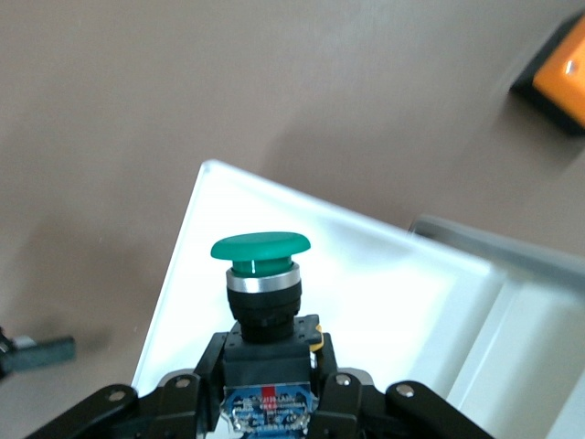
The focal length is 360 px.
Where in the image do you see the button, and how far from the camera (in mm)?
(260, 273), 130 mm

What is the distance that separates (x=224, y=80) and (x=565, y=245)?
1.148ft

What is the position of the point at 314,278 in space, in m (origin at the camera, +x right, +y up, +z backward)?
(0.017, -0.048, -0.296)

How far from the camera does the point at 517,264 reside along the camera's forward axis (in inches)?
10.19

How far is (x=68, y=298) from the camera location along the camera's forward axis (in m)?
0.349

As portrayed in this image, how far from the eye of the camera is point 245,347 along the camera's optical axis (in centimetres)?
12.9

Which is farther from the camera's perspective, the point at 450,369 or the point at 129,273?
the point at 129,273

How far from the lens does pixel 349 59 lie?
12.09 inches

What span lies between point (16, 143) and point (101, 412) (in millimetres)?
328

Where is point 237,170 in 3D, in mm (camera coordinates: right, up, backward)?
(-53, 46, -324)

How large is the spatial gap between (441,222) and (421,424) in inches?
10.13

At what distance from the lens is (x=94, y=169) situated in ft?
1.072

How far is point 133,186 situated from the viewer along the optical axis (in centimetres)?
32.9

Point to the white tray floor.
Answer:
[384,293]

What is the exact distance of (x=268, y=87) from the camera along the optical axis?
31.2 centimetres

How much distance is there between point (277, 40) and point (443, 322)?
278 millimetres

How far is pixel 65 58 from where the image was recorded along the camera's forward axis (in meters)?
0.311

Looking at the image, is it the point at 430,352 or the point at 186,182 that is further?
the point at 186,182
